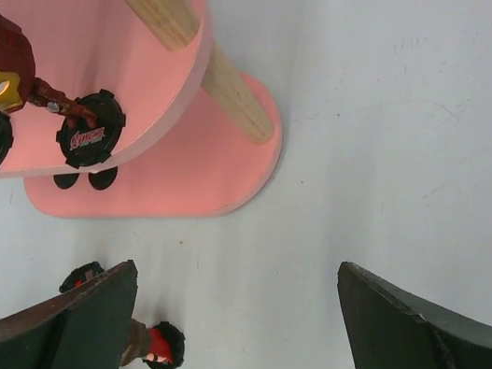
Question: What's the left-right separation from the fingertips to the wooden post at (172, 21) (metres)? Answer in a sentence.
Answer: To be in line with the wooden post at (172, 21), the fingertips should slide 0.040 m left.

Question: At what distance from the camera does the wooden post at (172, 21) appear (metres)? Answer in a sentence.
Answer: From the viewpoint of this photo, the wooden post at (172, 21) is 0.223 m away.

